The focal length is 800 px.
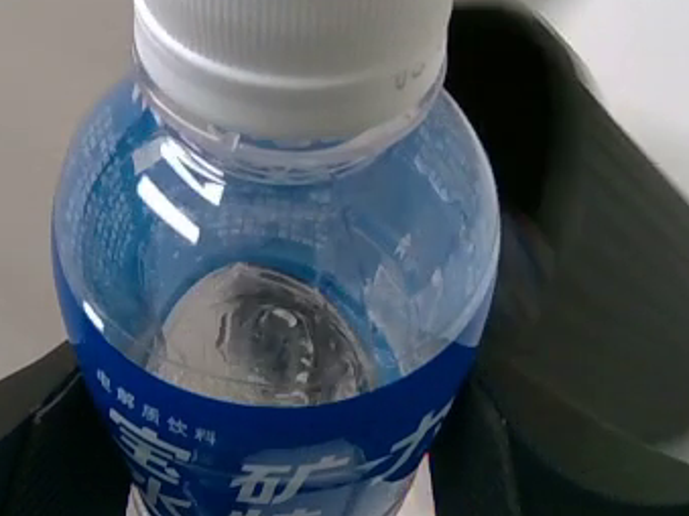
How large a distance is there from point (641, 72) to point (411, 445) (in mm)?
605

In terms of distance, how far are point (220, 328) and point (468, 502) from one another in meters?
0.04

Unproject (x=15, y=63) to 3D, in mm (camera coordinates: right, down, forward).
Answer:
(-254, -150, 600)

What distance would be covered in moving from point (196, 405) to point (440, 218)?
0.03 m

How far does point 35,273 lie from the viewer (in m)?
0.69

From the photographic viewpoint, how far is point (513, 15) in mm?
375

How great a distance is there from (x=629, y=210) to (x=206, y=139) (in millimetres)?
324

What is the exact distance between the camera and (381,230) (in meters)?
0.08

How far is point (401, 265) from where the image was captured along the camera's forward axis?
8.4 centimetres

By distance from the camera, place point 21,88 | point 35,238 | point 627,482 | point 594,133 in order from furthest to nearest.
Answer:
point 35,238 → point 21,88 → point 594,133 → point 627,482

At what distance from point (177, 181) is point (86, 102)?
1.992 feet

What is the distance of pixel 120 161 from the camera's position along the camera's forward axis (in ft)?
0.28

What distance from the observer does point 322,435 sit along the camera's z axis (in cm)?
8.6

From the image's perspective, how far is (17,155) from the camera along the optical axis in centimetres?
63.4

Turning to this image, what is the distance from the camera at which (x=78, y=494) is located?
103 mm

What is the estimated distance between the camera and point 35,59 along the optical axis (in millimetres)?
606

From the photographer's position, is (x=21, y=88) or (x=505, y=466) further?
(x=21, y=88)

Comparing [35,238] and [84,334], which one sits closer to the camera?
[84,334]

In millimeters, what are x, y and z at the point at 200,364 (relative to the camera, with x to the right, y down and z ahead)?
(-15, 11, 82)

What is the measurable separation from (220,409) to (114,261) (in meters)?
0.02

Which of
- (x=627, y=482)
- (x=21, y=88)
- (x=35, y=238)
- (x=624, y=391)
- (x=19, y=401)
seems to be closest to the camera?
(x=627, y=482)

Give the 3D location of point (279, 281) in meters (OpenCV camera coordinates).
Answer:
(-0.007, 0.002, 0.081)

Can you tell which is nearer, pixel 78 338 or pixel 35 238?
pixel 78 338
